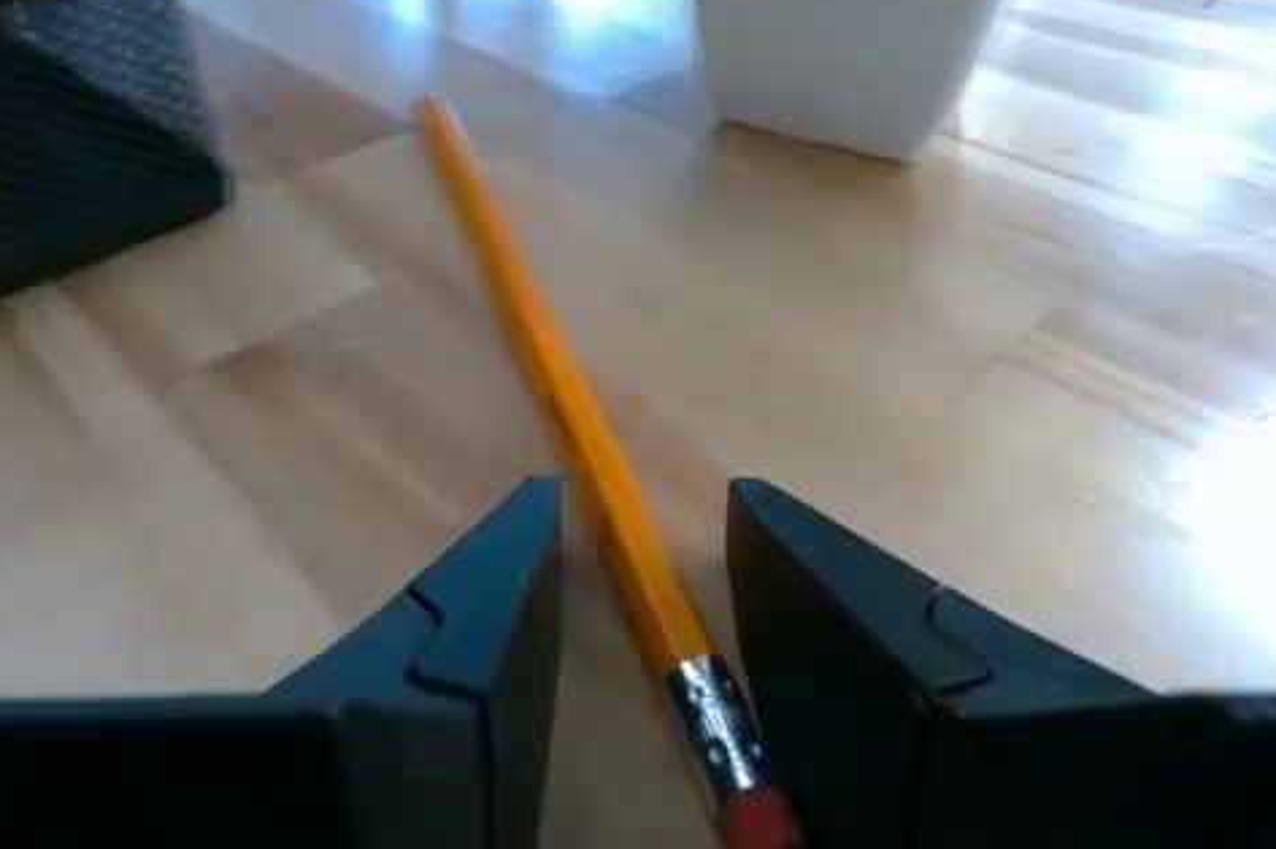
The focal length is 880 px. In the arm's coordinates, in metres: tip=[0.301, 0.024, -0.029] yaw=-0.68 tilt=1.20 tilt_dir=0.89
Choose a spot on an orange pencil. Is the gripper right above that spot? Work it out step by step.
Orange pencil: pixel (552, 390)
Where the gripper would land: (649, 544)
Error right in the image ≈ -0.013 m
Error up in the image ≈ 0.032 m
Image right, in the arm's axes = (cos(yaw), sin(yaw)) = (cos(-0.68), sin(-0.68)) = (0.778, -0.629)
Image up, in the arm's axes = (-sin(yaw), cos(yaw)) = (0.629, 0.778)
Move = error right × image right + error up × image up = -0.013 × (0.778, -0.629) + 0.032 × (0.629, 0.778) = (0.010, 0.033) m
Goal = tip + move = (0.301, 0.024) + (0.010, 0.033) = (0.311, 0.057) m
Length of the move = √(0.010² + 0.033²) = 0.034 m
Lined up (within 0.02 m)? 0.034 ≥ 0.02, so no
